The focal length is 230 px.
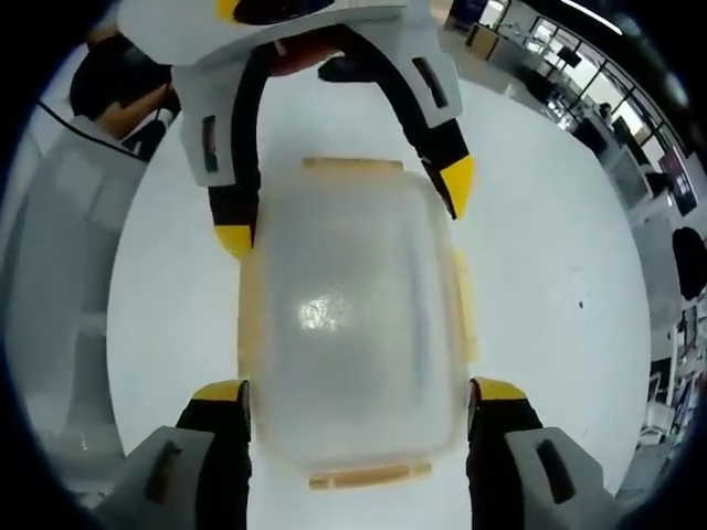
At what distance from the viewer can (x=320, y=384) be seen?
12.5 centimetres

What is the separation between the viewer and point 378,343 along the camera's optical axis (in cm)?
13.6

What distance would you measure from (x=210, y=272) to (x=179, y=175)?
0.474ft

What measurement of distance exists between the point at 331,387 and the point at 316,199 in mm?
126

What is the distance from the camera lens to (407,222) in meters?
0.16

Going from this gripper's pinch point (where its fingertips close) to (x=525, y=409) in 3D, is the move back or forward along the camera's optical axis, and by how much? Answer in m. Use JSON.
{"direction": "back", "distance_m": 0.066}

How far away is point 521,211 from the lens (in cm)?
23.6

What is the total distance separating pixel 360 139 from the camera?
0.771ft

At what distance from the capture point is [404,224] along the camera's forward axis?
0.16 m

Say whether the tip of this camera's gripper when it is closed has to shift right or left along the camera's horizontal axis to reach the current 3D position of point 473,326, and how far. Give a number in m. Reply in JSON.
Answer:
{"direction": "right", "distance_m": 0.091}

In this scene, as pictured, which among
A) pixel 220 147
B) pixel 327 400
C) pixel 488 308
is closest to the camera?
pixel 220 147

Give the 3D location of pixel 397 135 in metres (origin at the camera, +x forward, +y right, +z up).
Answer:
(0.245, 0.048, 0.163)

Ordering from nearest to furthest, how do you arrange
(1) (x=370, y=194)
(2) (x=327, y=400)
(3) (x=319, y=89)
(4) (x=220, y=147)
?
(4) (x=220, y=147) → (2) (x=327, y=400) → (1) (x=370, y=194) → (3) (x=319, y=89)

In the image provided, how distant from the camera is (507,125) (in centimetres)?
31.0

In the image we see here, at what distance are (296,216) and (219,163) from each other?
0.251 feet

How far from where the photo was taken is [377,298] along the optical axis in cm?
14.5

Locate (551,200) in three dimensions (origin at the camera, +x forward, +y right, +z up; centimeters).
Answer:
(25.9, 30.5, 11.0)

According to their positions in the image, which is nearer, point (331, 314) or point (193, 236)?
point (331, 314)

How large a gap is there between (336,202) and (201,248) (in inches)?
5.11

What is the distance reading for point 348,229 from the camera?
0.16 metres

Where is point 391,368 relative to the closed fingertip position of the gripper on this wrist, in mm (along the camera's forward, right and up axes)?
(4, 10, -4)

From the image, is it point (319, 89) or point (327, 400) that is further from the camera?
point (319, 89)

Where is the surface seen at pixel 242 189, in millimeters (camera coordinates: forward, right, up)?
(96, -54, 38)

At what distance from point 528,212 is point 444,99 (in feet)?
0.81

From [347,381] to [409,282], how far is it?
7.4 cm

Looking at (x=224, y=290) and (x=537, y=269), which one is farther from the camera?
(x=537, y=269)

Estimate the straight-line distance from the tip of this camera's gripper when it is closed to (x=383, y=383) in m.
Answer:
0.01
